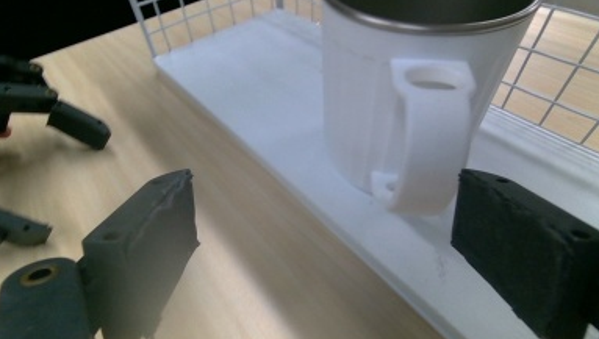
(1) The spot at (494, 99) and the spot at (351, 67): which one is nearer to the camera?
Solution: the spot at (351, 67)
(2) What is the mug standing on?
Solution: A white rack or shelf with wire sides
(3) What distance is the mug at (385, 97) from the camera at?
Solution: 14.0cm
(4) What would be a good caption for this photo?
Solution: A robot gripper reaches toward a white mug on a white rack.
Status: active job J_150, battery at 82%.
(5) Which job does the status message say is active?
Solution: The active job is J_150.
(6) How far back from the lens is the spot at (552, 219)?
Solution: 6.9cm
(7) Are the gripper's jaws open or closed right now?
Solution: The gripper is open, with its two dark jaws spread apart.
